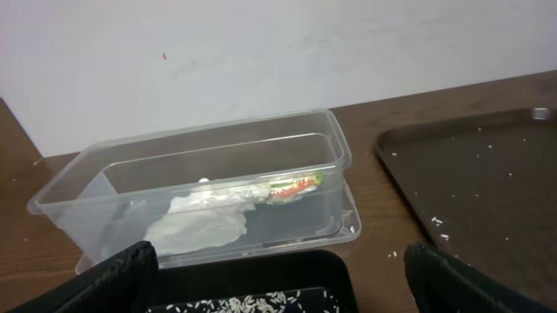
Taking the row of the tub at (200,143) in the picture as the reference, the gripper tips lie below it.
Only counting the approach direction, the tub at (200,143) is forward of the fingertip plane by 28.7 cm.
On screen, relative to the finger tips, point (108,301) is lower.
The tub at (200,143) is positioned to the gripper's left.
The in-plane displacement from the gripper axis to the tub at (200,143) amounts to 10.9 cm left and 8.2 cm down.
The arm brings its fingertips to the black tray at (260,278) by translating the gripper 1.8 cm left, 14.4 cm down and 11.4 cm forward.
